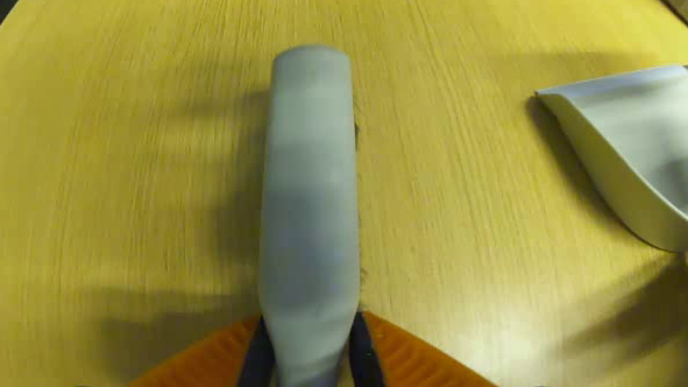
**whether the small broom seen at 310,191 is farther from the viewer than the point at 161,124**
No

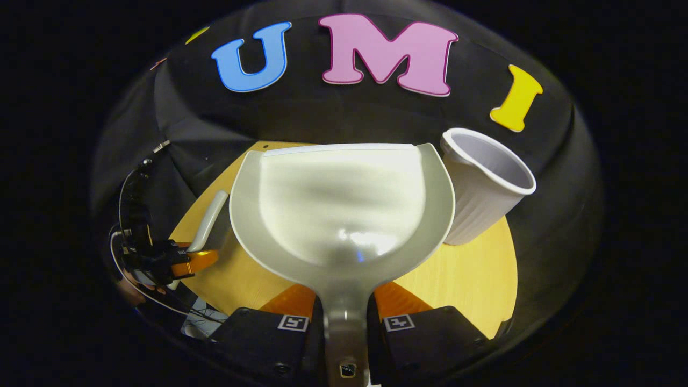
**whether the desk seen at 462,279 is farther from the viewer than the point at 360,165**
Yes

